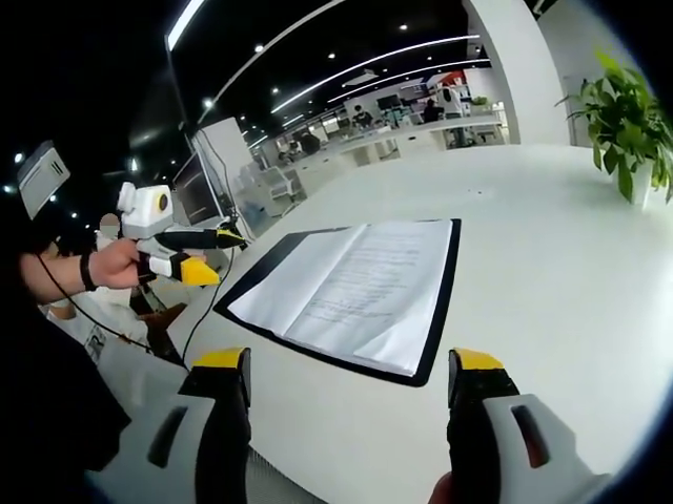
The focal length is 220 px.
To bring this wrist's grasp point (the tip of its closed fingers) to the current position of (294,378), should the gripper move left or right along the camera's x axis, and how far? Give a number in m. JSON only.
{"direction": "left", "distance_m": 0.064}

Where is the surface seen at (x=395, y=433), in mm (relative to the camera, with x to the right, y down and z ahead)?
(45, 155, 146)

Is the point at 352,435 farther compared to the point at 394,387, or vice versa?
the point at 394,387

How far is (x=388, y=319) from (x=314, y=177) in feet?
9.30

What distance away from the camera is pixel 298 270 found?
17.60 inches

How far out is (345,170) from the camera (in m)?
2.73

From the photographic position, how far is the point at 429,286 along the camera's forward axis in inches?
10.58

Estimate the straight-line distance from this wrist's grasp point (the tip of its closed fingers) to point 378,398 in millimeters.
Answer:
100

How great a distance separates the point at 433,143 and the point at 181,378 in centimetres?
257.6

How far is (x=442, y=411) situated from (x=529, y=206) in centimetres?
41.0

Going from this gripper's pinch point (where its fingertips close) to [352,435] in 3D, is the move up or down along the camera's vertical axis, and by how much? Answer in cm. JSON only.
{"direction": "down", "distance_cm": 10.4}

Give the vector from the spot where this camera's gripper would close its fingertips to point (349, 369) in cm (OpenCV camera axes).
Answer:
(0.1, 6.3, 9.9)

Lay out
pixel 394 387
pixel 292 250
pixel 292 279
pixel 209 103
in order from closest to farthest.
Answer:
pixel 394 387, pixel 292 279, pixel 292 250, pixel 209 103

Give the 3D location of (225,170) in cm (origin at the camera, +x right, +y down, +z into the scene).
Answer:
(-238.9, -173.2, 375.3)

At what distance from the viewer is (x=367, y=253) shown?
0.39m

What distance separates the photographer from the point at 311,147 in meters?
4.54

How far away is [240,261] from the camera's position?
25.27 inches

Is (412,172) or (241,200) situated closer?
(412,172)

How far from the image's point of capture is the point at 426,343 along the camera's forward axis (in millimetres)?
212

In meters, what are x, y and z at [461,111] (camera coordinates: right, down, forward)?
(2.283, -2.853, 3.230)

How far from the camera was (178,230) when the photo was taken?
262mm

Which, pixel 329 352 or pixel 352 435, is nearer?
pixel 352 435

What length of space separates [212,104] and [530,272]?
473.5cm

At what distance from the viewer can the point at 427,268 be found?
301 mm

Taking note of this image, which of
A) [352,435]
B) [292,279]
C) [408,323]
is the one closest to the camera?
[352,435]

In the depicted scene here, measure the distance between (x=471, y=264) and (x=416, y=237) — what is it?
117 millimetres

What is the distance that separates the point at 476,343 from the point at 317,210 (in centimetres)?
66.9
